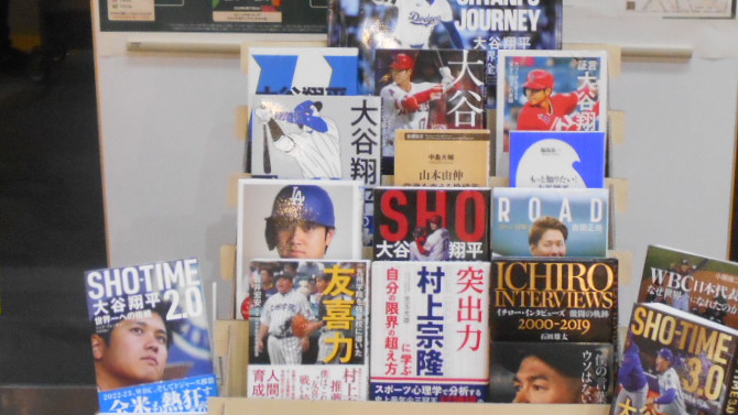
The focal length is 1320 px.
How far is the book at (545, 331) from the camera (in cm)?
143.3
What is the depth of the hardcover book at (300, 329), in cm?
142.9
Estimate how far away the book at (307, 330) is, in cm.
142.9
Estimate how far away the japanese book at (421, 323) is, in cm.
143.2
